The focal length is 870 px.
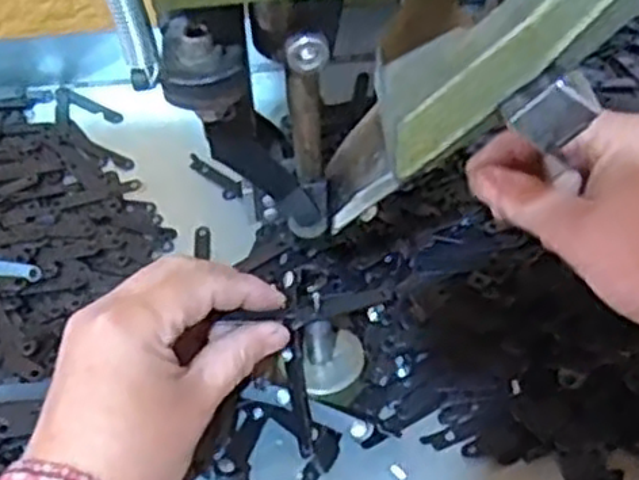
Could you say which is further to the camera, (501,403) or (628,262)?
(501,403)

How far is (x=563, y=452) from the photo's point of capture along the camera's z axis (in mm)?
385

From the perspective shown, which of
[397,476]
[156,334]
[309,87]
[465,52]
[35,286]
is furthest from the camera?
[35,286]

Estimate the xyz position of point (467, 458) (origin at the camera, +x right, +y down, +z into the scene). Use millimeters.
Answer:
(66, 97, 390)

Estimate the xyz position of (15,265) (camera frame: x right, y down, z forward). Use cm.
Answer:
(-15.9, 1.3, 45.3)

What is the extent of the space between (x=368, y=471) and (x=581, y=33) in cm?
22.3

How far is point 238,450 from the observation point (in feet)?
1.288

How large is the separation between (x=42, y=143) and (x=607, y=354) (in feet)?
1.142

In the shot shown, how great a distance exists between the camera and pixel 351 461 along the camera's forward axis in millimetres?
389

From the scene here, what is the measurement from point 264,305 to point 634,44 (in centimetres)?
33.1

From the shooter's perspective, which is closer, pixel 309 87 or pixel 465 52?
pixel 465 52

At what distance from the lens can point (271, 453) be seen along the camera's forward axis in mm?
393

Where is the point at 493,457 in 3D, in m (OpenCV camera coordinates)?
(0.077, 0.096, 0.389)

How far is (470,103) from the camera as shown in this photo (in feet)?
0.848

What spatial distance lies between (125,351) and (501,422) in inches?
6.92

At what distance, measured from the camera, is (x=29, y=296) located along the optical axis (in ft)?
1.454

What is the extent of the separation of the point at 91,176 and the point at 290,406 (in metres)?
0.208

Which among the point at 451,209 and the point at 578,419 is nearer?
the point at 578,419

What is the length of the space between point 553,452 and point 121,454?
188mm

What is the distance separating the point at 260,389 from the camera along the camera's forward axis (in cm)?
39.9

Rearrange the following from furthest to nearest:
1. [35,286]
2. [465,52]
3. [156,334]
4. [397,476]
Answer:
[35,286] → [397,476] → [156,334] → [465,52]

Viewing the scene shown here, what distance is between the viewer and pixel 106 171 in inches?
20.58

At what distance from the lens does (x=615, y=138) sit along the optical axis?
0.346 metres
